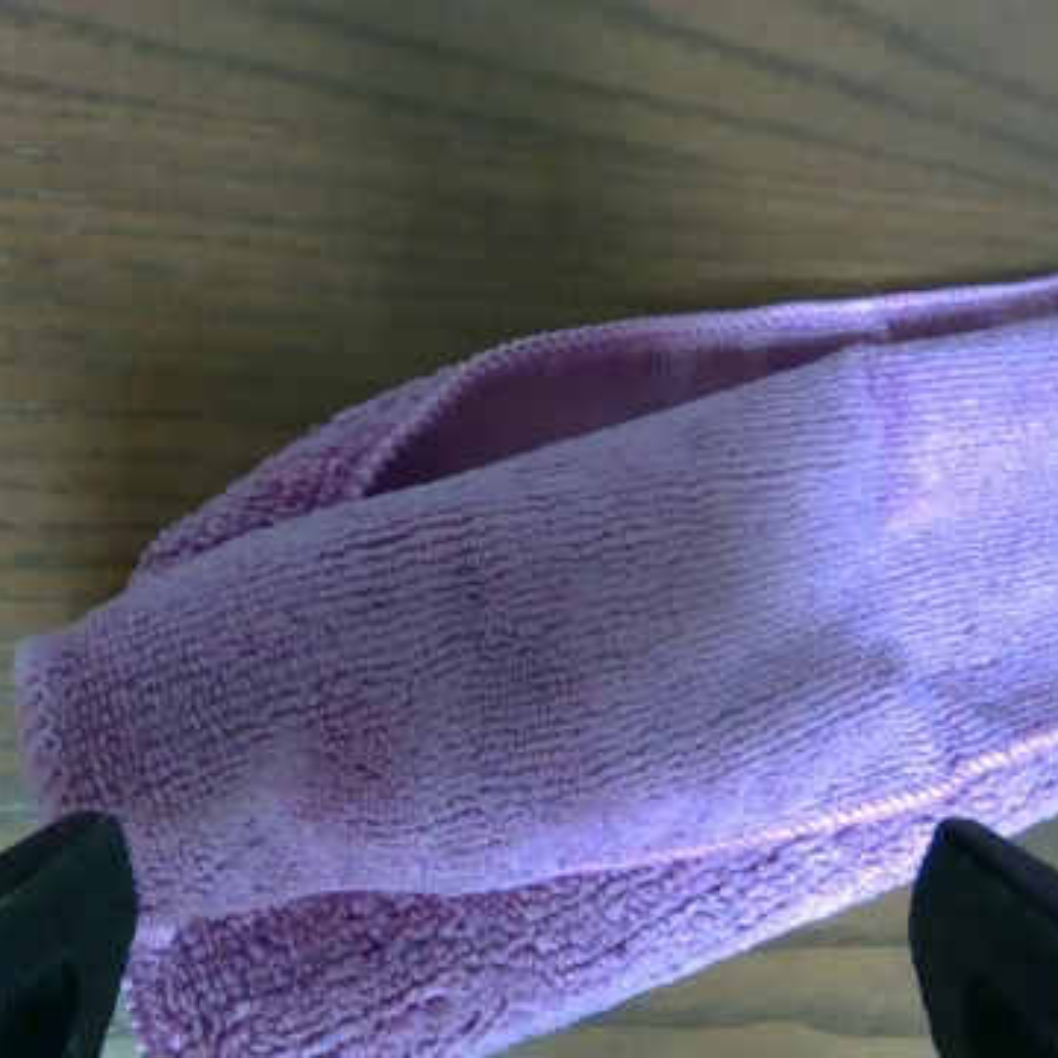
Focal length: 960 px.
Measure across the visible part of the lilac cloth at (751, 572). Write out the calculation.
Real size ≈ 11.2 cm
Edge pixels: (647, 322), (883, 889)
Size in the image = √((883 − 647)² + (889 − 322)²) = 614 px
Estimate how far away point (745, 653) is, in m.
0.142
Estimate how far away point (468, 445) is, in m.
0.160
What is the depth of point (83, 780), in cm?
11.2
